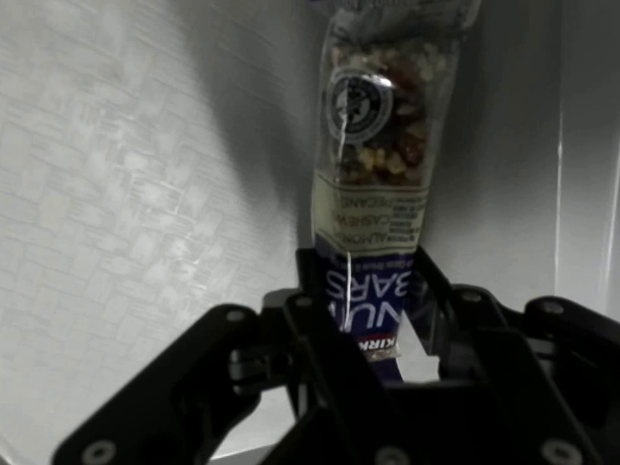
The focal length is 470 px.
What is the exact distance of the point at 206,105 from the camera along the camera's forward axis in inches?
5.62

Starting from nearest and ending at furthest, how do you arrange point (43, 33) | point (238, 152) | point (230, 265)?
point (43, 33) → point (238, 152) → point (230, 265)

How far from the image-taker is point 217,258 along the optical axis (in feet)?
0.570

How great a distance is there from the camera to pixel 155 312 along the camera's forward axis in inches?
7.25

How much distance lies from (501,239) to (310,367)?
0.394ft

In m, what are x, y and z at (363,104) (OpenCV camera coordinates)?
(0.014, -0.033, 0.123)

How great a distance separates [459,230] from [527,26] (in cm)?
7.2

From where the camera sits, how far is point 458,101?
15.4cm

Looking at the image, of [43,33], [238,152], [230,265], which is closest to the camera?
[43,33]

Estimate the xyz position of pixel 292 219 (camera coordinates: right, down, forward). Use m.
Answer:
(-0.007, -0.005, 0.169)

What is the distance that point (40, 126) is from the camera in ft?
0.454

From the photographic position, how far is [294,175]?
6.30 inches

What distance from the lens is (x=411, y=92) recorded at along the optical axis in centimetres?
12.4

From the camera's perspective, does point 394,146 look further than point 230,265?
No

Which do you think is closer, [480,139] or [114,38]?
[114,38]

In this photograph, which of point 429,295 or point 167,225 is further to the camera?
point 167,225

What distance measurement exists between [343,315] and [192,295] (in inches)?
2.48

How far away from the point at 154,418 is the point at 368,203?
0.267ft

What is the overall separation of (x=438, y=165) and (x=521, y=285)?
0.242 feet

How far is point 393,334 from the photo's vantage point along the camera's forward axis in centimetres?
16.4

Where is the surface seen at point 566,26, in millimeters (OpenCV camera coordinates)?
(76, -61, 145)

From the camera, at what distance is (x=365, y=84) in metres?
0.121

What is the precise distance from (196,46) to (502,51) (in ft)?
0.303
